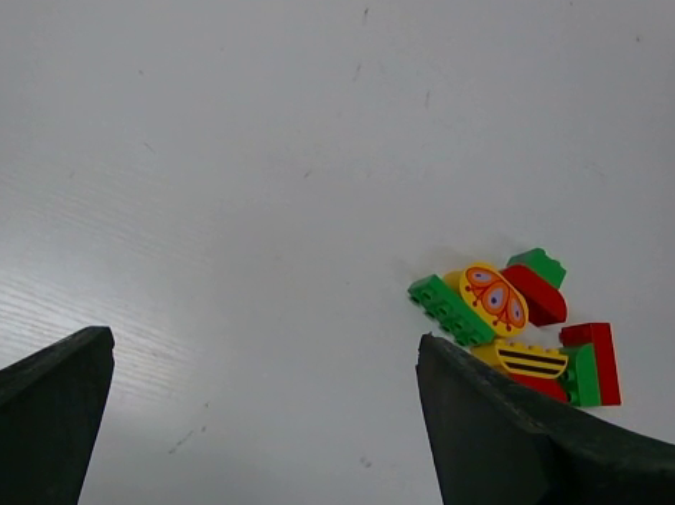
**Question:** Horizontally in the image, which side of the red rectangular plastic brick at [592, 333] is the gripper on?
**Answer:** Left

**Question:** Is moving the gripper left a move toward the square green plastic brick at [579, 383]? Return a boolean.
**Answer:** False

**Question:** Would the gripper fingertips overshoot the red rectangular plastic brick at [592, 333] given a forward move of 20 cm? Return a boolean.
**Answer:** True

